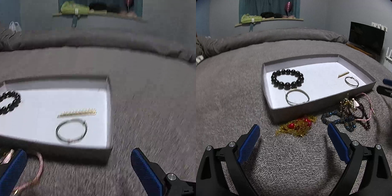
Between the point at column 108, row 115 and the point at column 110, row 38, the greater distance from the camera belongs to the point at column 110, row 38.
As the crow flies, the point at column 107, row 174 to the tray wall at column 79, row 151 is 4.4 centimeters.
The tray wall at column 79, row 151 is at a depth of 13.1 centimeters.
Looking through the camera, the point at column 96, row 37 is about 75.9 centimeters away.
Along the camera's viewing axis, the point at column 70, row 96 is 27.6 centimeters out.
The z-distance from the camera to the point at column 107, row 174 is 13.2 centimeters.
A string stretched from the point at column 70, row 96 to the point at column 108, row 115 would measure 10.0 centimeters.
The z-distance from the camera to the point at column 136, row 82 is 36.9 centimeters.
